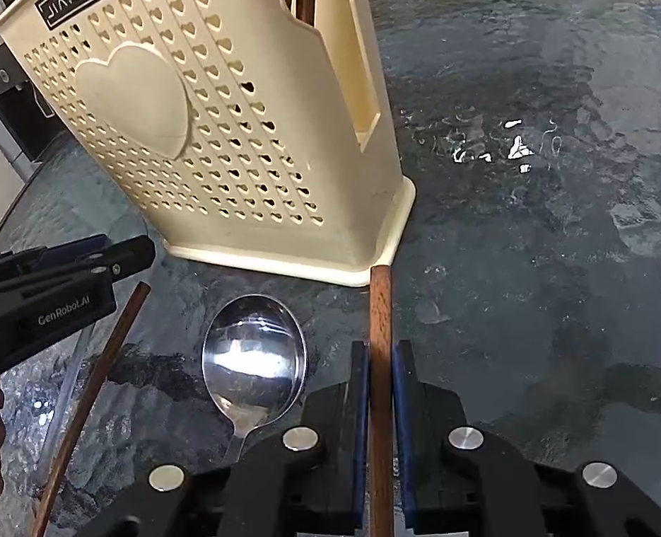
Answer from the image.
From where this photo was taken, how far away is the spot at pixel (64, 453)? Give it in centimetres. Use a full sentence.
The depth of the spot at pixel (64, 453) is 17.3 cm.

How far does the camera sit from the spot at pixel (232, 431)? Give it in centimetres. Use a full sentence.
From where the picture was taken, the spot at pixel (232, 431) is about 16.0 cm away.

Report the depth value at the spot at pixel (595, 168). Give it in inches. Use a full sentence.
From the viewpoint of this photo, the spot at pixel (595, 168) is 7.0 in away.

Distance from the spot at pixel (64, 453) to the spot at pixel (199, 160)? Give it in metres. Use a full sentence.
The straight-line distance between the spot at pixel (199, 160) and the spot at pixel (64, 453) is 0.158 m.

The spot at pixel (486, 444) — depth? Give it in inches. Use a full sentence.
The distance from the camera to the spot at pixel (486, 444) is 2.9 in.

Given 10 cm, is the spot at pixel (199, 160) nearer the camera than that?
No.

